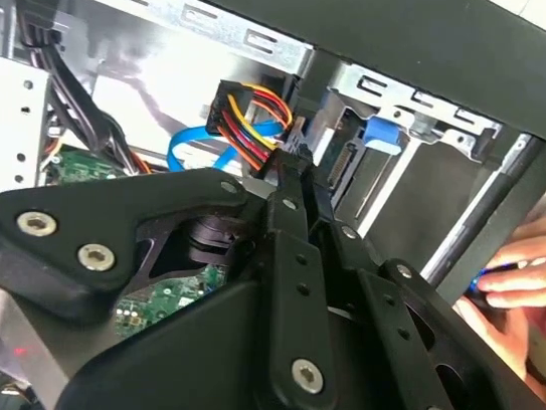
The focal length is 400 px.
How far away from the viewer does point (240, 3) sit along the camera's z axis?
131 mm

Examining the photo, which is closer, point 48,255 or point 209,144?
point 48,255

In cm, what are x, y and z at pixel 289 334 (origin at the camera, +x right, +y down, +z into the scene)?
(0.3, 2.2, 6.8)

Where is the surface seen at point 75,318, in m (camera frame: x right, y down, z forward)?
(-0.033, 0.019, 0.066)

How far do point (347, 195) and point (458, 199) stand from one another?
0.067 metres

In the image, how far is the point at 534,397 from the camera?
0.290ft

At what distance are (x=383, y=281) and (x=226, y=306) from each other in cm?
4.3

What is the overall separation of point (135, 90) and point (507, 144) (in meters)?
0.255

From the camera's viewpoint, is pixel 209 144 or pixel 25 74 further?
pixel 209 144

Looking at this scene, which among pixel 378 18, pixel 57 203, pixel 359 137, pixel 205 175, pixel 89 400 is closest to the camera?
pixel 89 400

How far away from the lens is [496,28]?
0.146 meters

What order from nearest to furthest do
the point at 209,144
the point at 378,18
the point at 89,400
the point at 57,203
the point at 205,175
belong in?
1. the point at 89,400
2. the point at 57,203
3. the point at 205,175
4. the point at 378,18
5. the point at 209,144

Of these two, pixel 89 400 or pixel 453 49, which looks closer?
pixel 89 400

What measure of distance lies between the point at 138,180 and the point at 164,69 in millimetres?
234

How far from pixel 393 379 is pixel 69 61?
0.244 m

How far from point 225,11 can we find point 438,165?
0.171m

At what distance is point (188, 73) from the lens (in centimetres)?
30.5

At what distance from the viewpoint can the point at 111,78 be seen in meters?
0.299

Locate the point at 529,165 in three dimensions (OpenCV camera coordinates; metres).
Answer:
(0.116, -0.018, 0.180)

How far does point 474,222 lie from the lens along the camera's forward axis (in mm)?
199

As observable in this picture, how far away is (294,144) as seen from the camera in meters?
0.230

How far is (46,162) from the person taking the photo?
11.70 inches

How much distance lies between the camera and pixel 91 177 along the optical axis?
0.320 m
